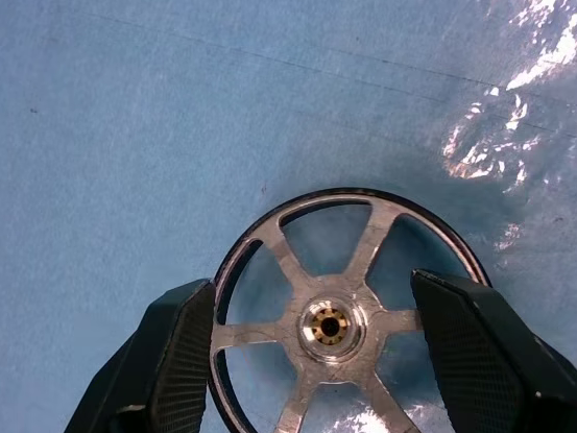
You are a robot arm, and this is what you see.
Would point (146, 227) be farther from the viewpoint than point (453, 239)? Reply YES or NO. YES.
Would point (351, 65) be farther from the viewpoint than the spoked rotor near (342, 329)? Reply YES or NO. YES.
Would point (155, 309) be farther from the viewpoint than point (515, 244)? Reply YES or NO. NO.
Would point (105, 171) be farther from the viewpoint than point (386, 31)? Reply YES or NO. YES.
What's the as-the-crow-flies distance from point (351, 65) to the spoked rotor near (342, 329) in centimeters? Leave out the unit. 8.8
